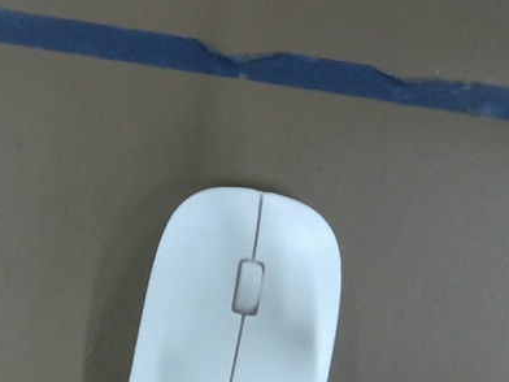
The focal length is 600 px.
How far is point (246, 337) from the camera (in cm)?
17.3
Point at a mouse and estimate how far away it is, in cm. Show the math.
Position in the image: (233, 352)
Edges: (137, 343), (326, 380)
Apparent size = sqrt((326 - 137)^2 + (380 - 343)^2) = 193 px
Real size ≈ 5.7 cm
Distance from the camera = focal length * real size / apparent size = 600 * 5.7 / 193 = 17.7 cm
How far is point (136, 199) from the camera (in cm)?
19.0
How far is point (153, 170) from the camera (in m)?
0.189
